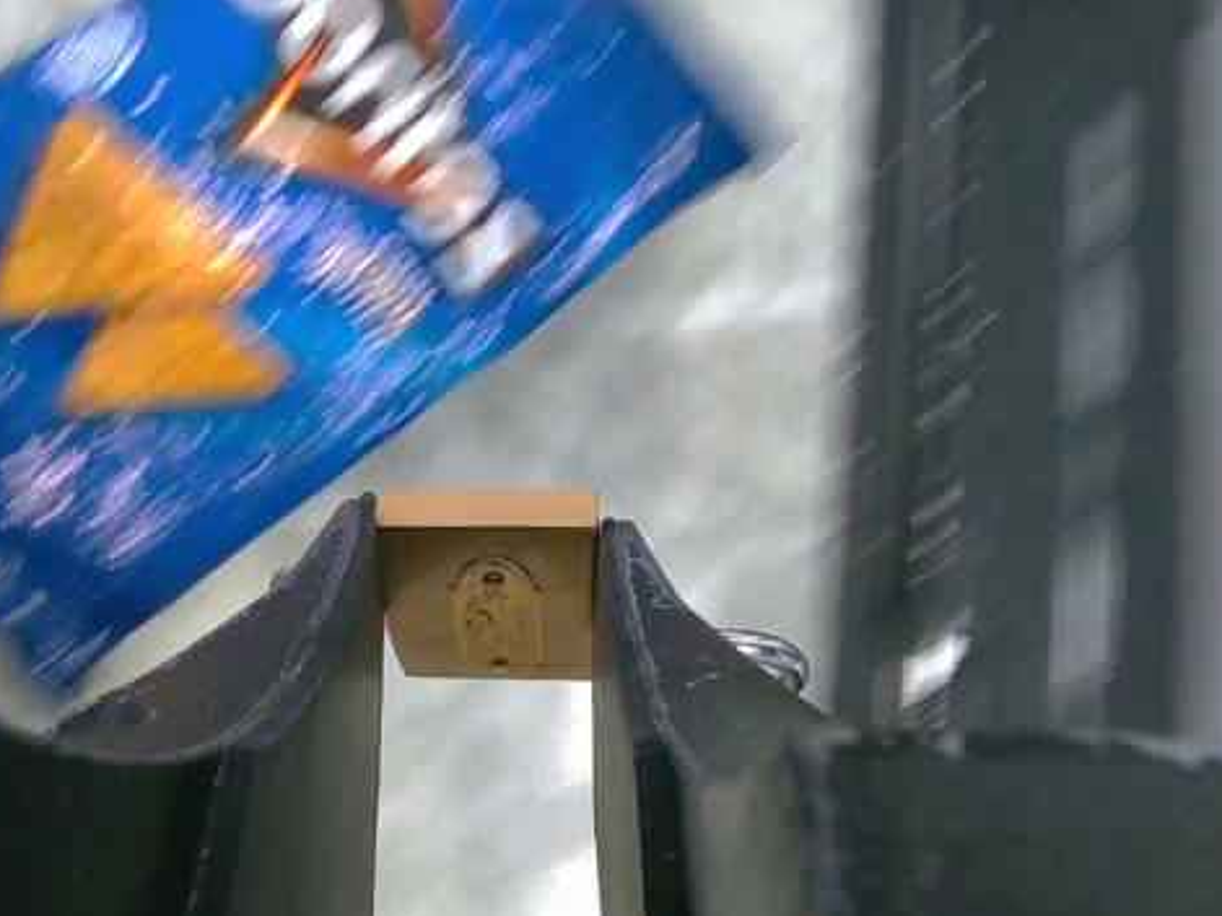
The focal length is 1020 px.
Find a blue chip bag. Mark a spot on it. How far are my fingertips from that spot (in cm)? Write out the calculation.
Where the fingertips would meet: pixel (506, 540), depth: about 14.9 cm
Blue chip bag: pixel (172, 268), depth: about 31.3 cm
Forward = object depth - fingertip depth = 31.3 - 14.9 = 16.4 cm
Right of the fingertips: about -11.0 cm
Down from the fingertips: about -6.4 cm
Total distance = sqrt(forward^2 + right^2 + down^2) = sqrt(16.4^2 + (-11.0)^2 + (-6.4)^2) = 20.8 cm
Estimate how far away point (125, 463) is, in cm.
30.8
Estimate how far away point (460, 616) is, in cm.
10.3
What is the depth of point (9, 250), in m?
0.301
